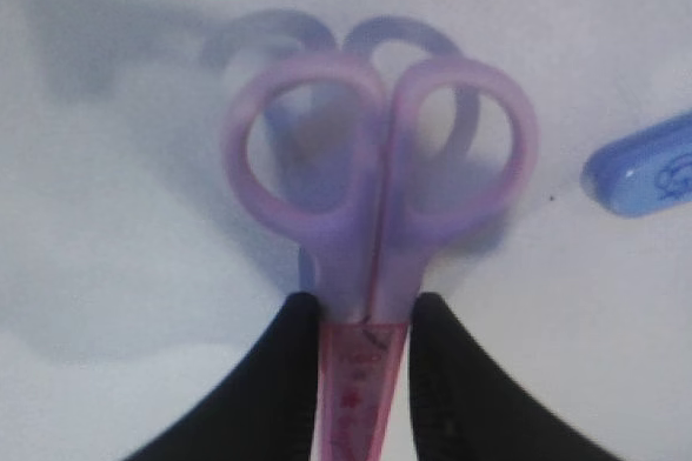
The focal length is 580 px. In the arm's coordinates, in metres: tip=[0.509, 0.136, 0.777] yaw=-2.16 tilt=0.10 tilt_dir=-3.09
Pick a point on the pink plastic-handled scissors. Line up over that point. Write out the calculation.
Pink plastic-handled scissors: at (370, 245)
Where the gripper would land: (364, 335)
Gap right in the image ≈ 0.002 m
Gap up in the image ≈ 0.019 m
Image right, in the arm's axes = (cos(yaw), sin(yaw)) = (cos(-2.16), sin(-2.16)) = (-0.556, -0.831)
Image up, in the arm's axes = (-sin(yaw), cos(yaw)) = (0.831, -0.556)
Move = gap right * image right + gap up * image up = 0.002 * (-0.556, -0.831) + 0.019 * (0.831, -0.556) = (0.015, -0.012) m
New position = tip + move = (0.509, 0.136) + (0.015, -0.012) = (0.524, 0.124) m
Distance to move = sqrt(0.015^2 + (-0.012)^2) = 0.019 m
Lined up before moving (within 0.02 m)? 0.019 < 0.02, so yes
